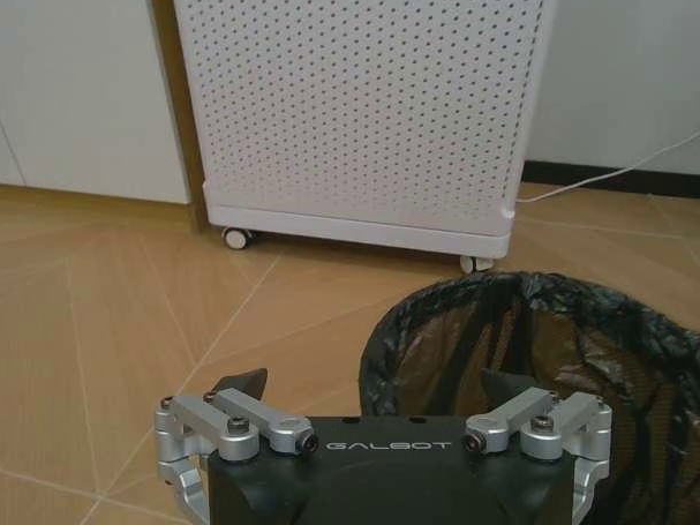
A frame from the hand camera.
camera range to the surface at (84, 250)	0.91 m
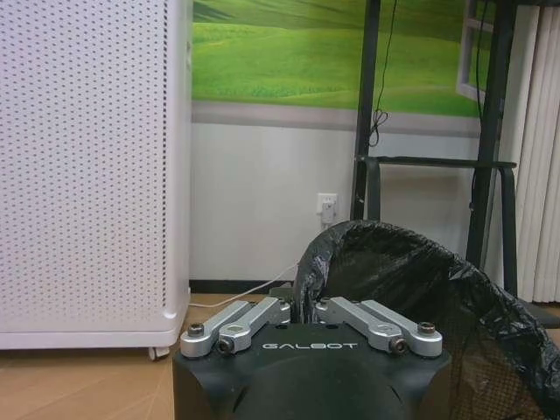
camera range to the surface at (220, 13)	1.28 m
